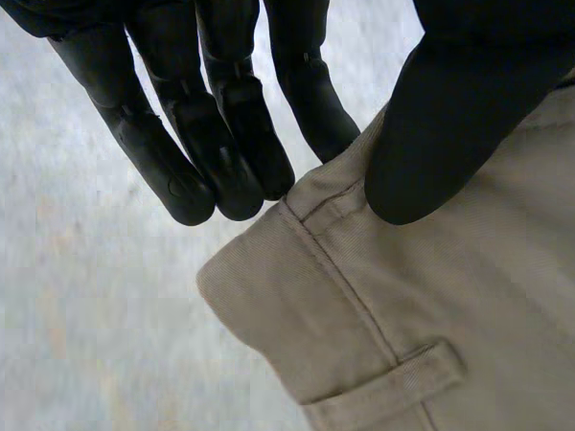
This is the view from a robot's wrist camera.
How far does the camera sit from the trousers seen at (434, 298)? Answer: 0.137m.
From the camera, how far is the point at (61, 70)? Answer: 0.530m.
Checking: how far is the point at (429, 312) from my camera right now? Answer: 0.138m.
